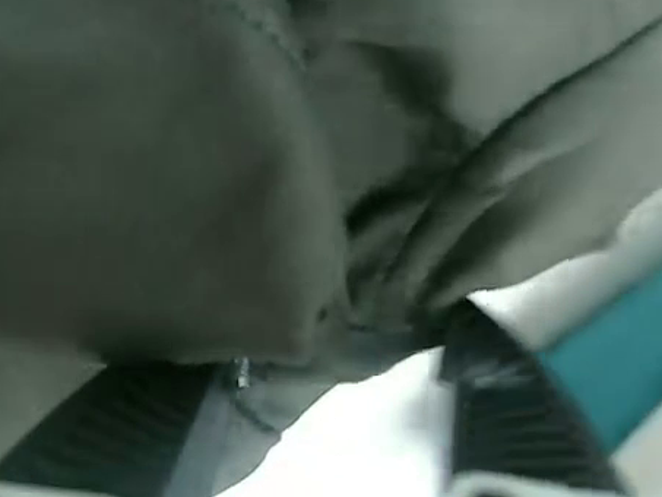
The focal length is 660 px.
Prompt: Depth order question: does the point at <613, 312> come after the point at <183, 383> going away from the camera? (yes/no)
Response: yes

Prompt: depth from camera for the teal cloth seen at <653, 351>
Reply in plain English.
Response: Somewhere near 13.3 centimeters.

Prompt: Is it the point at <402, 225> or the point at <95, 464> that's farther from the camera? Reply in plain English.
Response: Probably the point at <402, 225>.

